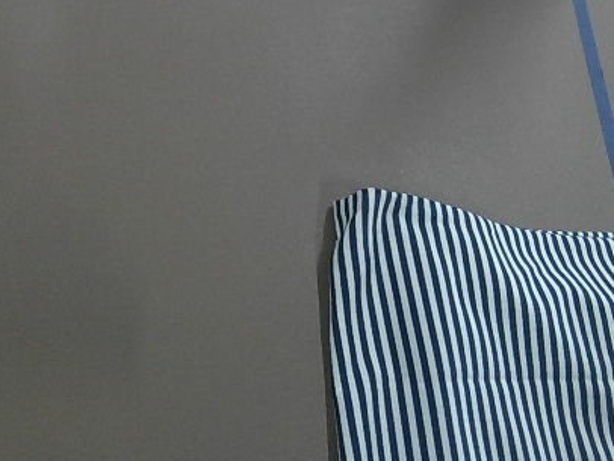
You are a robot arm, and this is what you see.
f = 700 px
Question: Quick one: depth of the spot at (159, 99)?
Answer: About 33.5 centimetres

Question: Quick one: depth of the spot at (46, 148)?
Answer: About 31.1 centimetres

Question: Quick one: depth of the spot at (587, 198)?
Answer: About 38.2 centimetres

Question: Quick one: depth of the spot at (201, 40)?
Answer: About 35.3 centimetres

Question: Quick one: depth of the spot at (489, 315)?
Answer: About 33.9 centimetres

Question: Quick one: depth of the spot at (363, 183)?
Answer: About 34.9 centimetres

